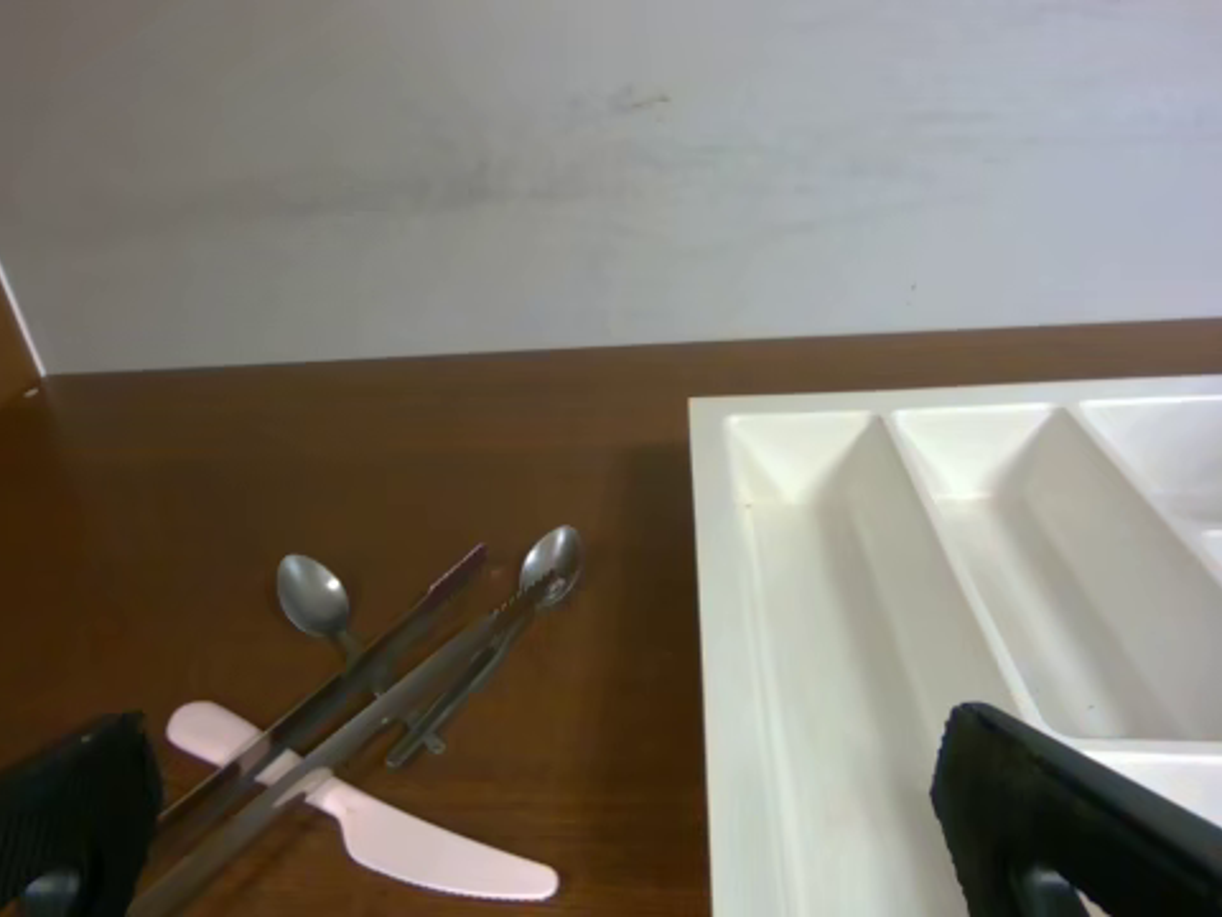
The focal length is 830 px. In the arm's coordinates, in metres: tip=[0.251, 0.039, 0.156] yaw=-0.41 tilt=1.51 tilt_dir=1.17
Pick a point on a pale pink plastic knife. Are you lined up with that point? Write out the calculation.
Pale pink plastic knife: at (400, 844)
Where the gripper would land, going straight down: below the picture
Offset right in the picture ≈ -0.068 m
Offset up in the picture ≈ 0.107 m
Picture right, in the arm's axes = (cos(yaw), sin(yaw)) = (cos(-0.41), sin(-0.41)) = (0.917, -0.399)
Picture up, in the arm's axes = (-sin(yaw), cos(yaw)) = (0.399, 0.917)
Move = offset right × picture right + offset up × picture up = -0.068 × (0.917, -0.399) + 0.107 × (0.399, 0.917) = (-0.020, 0.125) m
Target = tip + move = (0.251, 0.039) + (-0.020, 0.125) = (0.231, 0.164) m
Distance to move = √((-0.020)² + 0.125²) = 0.127 m
Lined up (within 0.02 m)? 0.127 ≥ 0.02, so no
